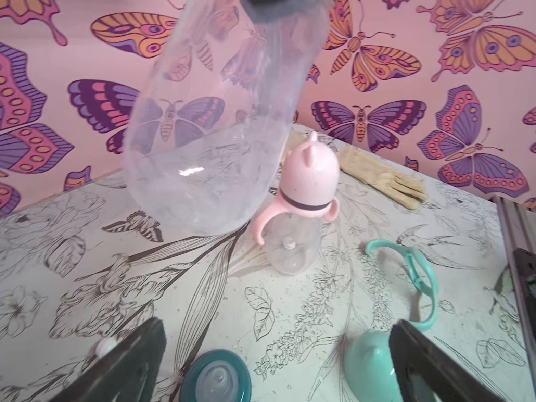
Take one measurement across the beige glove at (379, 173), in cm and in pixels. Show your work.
Actual size ≈ 24.6 cm
Edge pixels: (339, 150), (425, 200)
Size in pixels = sqrt((425 - 339)^2 + (200 - 150)^2) = 99 px
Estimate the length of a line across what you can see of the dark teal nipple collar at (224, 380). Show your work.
Actual size ≈ 6.4 cm
Edge pixels: (183, 380), (251, 380)
Size in pixels = 251 - 183 = 68 px
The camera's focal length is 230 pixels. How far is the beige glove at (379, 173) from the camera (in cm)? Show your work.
Depth = focal length * actual size / size in pixels = 230 * 24.6 / 99 = 57.2 cm
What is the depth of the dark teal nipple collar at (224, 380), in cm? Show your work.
Depth = focal length * actual size / size in pixels = 230 * 6.4 / 68 = 21.6 cm
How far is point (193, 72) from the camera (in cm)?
9.0
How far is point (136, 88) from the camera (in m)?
0.468
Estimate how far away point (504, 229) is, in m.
0.493
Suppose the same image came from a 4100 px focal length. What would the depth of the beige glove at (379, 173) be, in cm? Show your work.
Depth = focal length * actual size / size in pixels = 4100 * 24.6 / 99 = 1018.8 cm
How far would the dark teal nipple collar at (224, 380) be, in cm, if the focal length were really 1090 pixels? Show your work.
Depth = focal length * actual size / size in pixels = 1090 * 6.4 / 68 = 102.6 cm
